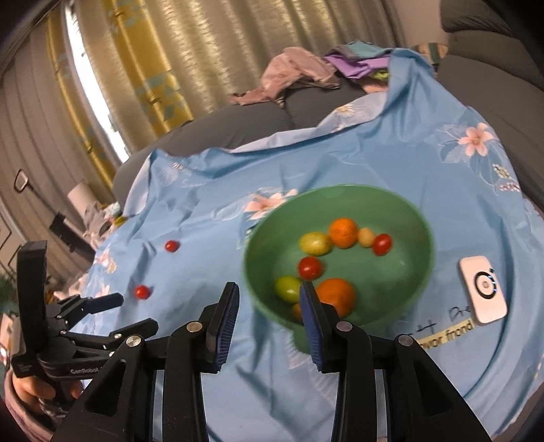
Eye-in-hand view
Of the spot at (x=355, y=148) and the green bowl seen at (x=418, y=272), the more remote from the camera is the spot at (x=355, y=148).
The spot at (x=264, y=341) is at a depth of 8.4 inches.
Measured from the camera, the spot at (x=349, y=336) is 2.8 inches away.
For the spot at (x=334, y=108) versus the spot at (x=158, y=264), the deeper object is the spot at (x=334, y=108).
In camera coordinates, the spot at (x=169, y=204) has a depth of 22.7 inches.
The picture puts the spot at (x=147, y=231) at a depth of 21.1 inches.
